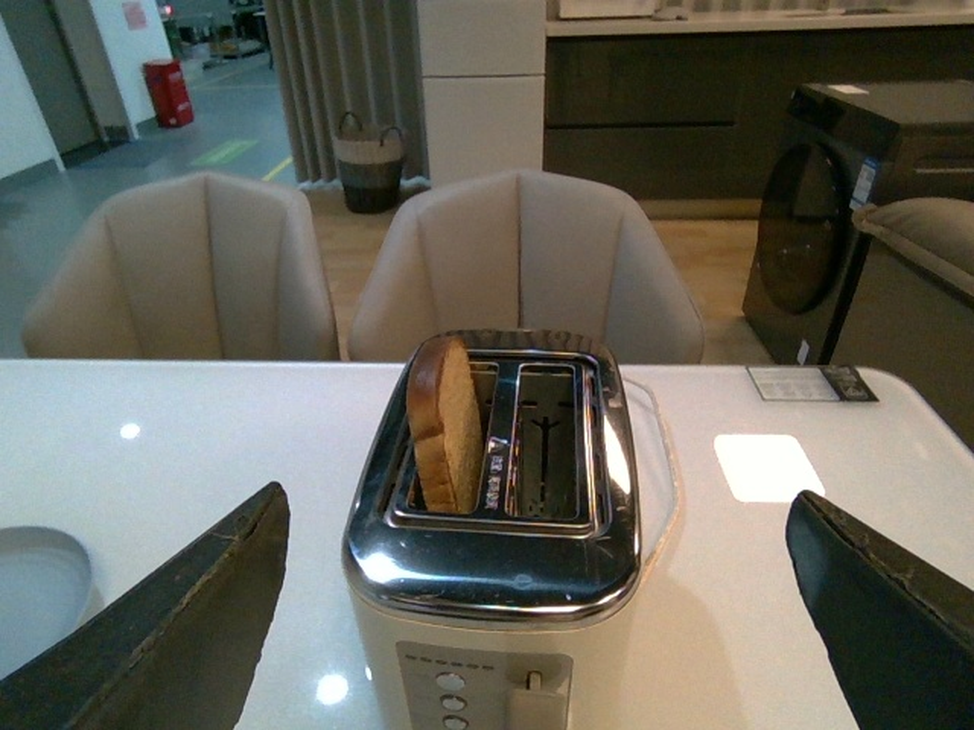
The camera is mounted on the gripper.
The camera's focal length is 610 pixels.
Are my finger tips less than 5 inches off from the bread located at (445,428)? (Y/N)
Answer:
N
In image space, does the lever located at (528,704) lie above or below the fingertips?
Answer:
below
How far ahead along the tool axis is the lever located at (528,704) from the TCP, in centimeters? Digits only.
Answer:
9.0
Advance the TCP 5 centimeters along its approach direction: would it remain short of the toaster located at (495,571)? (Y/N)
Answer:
Y
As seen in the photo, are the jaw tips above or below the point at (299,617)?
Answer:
above
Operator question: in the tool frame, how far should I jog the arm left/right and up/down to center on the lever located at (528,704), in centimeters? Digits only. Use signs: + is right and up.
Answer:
(1.1, -20.5)
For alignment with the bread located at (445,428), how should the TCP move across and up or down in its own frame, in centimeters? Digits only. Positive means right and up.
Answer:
(-3.2, -12.4)
